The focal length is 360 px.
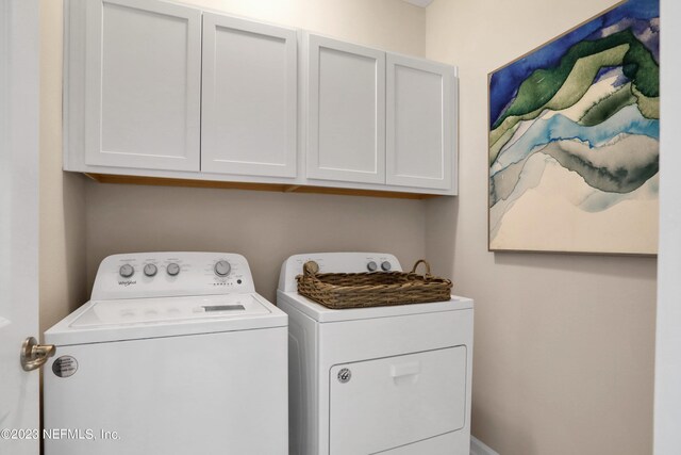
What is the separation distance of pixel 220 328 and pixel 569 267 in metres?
1.38

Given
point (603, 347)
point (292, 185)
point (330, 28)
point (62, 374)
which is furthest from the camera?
point (330, 28)

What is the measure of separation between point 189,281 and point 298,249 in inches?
24.8

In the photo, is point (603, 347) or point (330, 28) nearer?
point (603, 347)

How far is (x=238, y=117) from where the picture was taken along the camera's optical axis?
5.20 ft

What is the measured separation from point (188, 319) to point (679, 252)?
122 centimetres

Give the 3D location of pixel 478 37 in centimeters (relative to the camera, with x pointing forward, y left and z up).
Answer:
(192, -74, 102)

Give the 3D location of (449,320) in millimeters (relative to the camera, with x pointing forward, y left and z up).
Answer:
(1528, -467, -397)

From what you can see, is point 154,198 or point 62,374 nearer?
point 62,374

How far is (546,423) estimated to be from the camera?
5.08 feet

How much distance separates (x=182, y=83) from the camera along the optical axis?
1.49 metres

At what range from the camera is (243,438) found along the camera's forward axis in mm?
1157

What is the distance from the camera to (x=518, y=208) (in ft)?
5.40

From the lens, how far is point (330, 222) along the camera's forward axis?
2.12 metres

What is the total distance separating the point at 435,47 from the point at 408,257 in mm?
1347

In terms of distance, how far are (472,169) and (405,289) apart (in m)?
0.89

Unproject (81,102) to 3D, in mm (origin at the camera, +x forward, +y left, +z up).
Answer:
(1358, 987, 474)

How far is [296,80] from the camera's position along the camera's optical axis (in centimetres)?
169

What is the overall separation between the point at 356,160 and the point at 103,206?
4.02 ft

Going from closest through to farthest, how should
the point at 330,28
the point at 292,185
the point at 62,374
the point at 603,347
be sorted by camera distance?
the point at 62,374 < the point at 603,347 < the point at 292,185 < the point at 330,28

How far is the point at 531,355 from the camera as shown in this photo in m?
1.62

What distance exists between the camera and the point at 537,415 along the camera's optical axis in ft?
5.21

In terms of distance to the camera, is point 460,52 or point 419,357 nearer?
point 419,357
